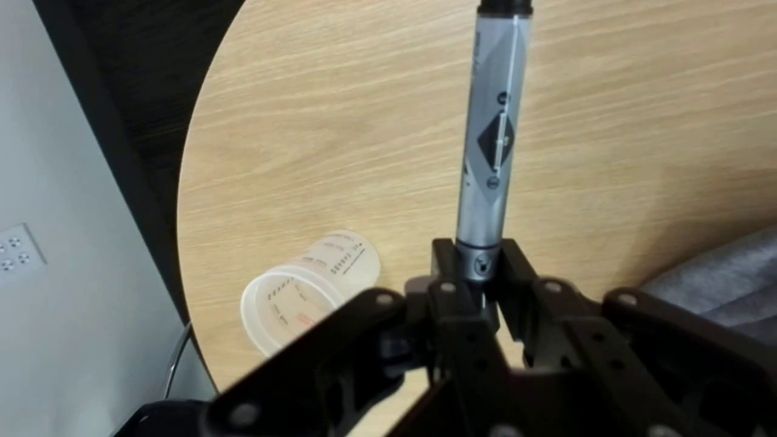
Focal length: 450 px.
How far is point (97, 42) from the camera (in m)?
1.347
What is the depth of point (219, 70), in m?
0.404
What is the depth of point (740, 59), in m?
0.289
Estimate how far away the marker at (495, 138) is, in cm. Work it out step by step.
Real size ≈ 1.5 cm
Edges: (466, 136), (515, 141)
Size in the image = √((515 - 466)² + (141 - 136)²) = 49 px
Distance = focal length · real size / size in the image = 450 · 1.5 / 49 = 13.8 cm
